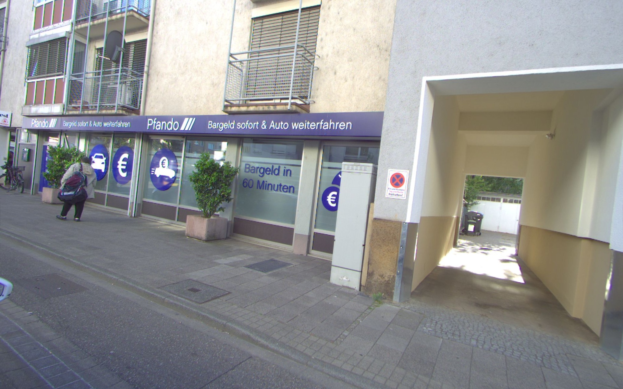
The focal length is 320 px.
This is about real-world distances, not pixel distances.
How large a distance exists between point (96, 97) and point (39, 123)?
3.92 m

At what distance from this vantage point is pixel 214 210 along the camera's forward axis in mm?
7535

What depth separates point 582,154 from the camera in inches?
206

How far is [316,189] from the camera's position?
22.7 feet

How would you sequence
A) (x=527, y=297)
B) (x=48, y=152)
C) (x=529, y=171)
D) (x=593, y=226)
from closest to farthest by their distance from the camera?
1. (x=593, y=226)
2. (x=527, y=297)
3. (x=48, y=152)
4. (x=529, y=171)

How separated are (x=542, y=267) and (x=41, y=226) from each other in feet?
38.8

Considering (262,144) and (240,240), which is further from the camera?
(262,144)

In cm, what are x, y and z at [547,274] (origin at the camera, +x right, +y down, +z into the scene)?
(528, 155, 722)

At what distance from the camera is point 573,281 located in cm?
519

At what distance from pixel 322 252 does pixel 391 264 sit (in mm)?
2421

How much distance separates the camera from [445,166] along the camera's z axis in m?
7.45

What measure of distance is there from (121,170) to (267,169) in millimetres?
5713

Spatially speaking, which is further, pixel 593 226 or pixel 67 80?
pixel 67 80

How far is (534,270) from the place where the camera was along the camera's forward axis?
28.9 ft

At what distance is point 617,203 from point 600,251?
117 centimetres

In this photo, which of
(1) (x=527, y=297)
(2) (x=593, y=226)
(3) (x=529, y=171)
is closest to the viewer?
(2) (x=593, y=226)

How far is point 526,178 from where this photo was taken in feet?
40.9

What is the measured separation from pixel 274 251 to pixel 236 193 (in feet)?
5.95

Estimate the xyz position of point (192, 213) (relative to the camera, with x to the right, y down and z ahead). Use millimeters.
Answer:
(-3252, 270, 8675)

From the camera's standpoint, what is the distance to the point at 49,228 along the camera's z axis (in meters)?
7.01

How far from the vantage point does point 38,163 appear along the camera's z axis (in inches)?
502

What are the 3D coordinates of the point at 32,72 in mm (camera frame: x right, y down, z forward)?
(-10534, -4726, 12013)
